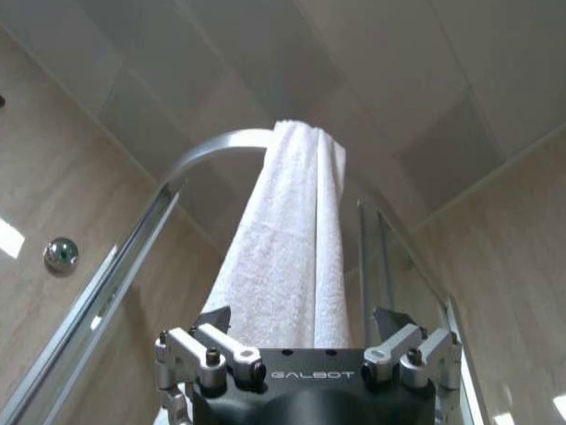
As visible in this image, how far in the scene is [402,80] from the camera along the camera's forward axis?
1.039 m

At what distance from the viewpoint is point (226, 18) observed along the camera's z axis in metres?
1.038

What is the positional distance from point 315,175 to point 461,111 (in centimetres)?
74.3

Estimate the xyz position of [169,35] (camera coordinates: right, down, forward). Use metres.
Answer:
(-0.413, -0.482, 1.093)

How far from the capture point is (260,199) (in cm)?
52.4

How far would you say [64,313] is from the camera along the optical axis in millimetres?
950

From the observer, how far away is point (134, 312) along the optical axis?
111.6 centimetres

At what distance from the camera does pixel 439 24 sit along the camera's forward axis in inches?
37.30

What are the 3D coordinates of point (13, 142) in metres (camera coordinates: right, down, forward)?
(-0.935, -0.181, 1.047)

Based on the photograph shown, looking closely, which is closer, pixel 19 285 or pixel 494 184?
pixel 19 285

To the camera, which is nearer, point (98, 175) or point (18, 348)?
point (18, 348)

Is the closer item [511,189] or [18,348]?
[18,348]

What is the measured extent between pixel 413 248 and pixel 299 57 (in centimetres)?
61.5

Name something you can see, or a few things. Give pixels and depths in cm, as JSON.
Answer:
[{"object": "curved shower rail", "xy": [231, 140], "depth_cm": 82.2}]

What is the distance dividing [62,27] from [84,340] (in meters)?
1.002

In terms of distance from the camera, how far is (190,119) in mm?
1231

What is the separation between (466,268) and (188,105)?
3.712ft

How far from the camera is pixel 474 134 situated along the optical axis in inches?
42.45
